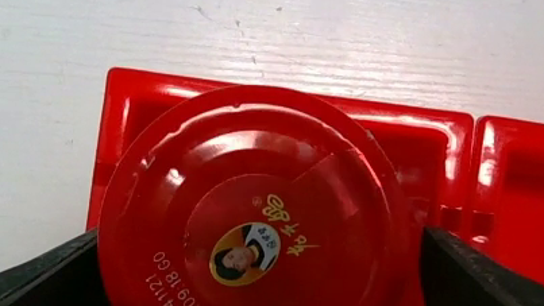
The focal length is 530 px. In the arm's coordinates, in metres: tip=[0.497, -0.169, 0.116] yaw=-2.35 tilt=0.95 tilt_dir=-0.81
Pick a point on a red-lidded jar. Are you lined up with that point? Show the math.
Red-lidded jar: pixel (255, 262)
Going straight down, the gripper lands at: (270, 235)
Gap right in the image ≈ -0.002 m
Gap up in the image ≈ -0.004 m
Image right, in the arm's axes = (cos(yaw), sin(yaw)) = (cos(-2.35), sin(-2.35)) = (-0.703, -0.711)
Image up, in the arm's axes = (-sin(yaw), cos(yaw)) = (0.711, -0.703)
Move = gap right × image right + gap up × image up = -0.002 × (-0.703, -0.711) + (-0.004) × (0.711, -0.703) = (-0.001, 0.004) m
Target = tip + move = (0.497, -0.169) + (-0.001, 0.004) = (0.496, -0.165) m
Distance to move = √((-0.001)² + 0.004²) = 0.004 m
Lined up (within 0.02 m)? 0.004 < 0.02, so yes
